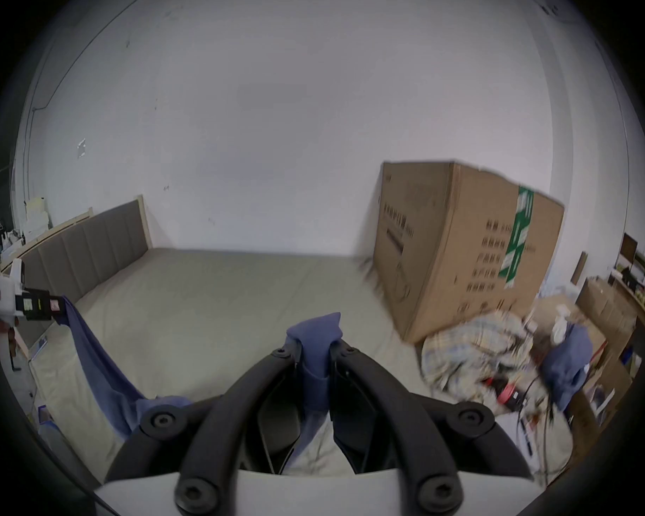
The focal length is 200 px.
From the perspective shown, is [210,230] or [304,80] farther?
[210,230]

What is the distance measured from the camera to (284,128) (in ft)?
2.686

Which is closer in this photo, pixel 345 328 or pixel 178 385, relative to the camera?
pixel 178 385

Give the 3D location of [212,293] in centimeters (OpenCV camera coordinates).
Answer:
(-43.2, 14.2, 70.4)

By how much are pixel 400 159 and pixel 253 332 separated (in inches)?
38.40

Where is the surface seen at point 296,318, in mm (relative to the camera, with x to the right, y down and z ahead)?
(-83, 195, 623)

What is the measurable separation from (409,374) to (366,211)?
775mm

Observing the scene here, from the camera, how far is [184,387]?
13.51 inches

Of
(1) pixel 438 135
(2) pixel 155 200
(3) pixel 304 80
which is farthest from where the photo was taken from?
(2) pixel 155 200

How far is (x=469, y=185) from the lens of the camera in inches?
13.07

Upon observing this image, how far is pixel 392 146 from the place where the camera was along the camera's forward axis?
0.837 m

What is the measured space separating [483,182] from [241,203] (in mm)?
1033

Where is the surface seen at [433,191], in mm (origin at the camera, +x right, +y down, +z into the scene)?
(266, -158, 418)

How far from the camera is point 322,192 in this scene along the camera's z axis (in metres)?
0.955

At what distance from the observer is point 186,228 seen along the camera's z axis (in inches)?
41.47

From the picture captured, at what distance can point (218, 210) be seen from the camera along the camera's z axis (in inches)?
39.47

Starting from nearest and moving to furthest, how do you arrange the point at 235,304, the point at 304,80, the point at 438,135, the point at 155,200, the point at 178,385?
the point at 178,385 → the point at 235,304 → the point at 304,80 → the point at 438,135 → the point at 155,200

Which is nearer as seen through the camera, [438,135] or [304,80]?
[304,80]

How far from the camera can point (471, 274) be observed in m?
0.418

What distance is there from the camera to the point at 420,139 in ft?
2.648

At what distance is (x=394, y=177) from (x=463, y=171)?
0.415 meters

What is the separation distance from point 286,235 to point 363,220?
0.417 m

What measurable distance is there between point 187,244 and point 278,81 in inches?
42.82
